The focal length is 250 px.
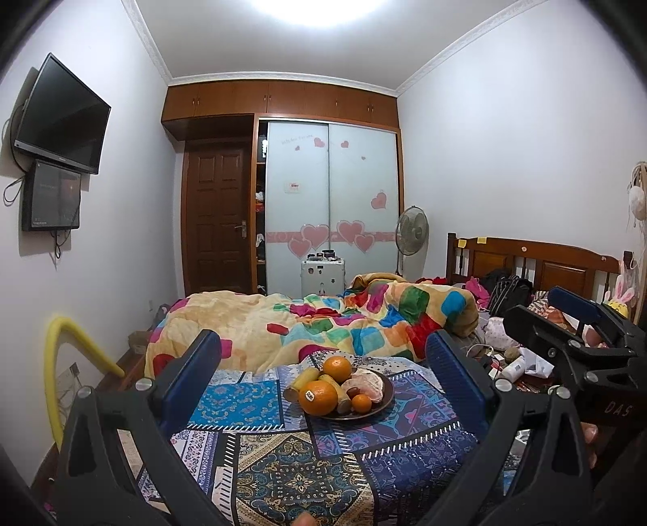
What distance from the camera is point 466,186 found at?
5.306ft

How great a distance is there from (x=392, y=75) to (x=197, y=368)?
2.90 meters

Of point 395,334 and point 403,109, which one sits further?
point 403,109

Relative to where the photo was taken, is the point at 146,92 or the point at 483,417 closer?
the point at 483,417

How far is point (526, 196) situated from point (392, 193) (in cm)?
155.1

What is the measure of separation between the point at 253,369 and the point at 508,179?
171.3 centimetres

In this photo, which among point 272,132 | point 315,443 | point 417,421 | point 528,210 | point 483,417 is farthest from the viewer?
point 272,132

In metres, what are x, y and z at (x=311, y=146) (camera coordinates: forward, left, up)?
(2.291, 0.132, 1.139)

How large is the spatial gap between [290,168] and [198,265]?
1.58m

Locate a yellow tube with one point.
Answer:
(50,364)

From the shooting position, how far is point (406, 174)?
246.6cm

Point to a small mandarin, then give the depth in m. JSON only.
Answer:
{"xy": [361, 404], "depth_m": 0.382}

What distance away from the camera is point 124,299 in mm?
1388

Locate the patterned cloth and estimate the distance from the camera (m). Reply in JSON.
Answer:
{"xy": [259, 405], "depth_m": 0.428}

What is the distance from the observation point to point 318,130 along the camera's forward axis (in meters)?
2.29

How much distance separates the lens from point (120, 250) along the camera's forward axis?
1373mm

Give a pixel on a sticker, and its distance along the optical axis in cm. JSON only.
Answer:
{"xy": [309, 395], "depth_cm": 36.5}

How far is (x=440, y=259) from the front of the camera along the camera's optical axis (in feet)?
6.54

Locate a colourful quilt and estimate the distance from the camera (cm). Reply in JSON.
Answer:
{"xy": [324, 320], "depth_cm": 100.7}

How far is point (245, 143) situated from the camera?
2.67 metres

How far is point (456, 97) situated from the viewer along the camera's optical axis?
1501mm

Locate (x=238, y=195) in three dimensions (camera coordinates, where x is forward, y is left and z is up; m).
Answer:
(2.729, 1.009, 0.764)
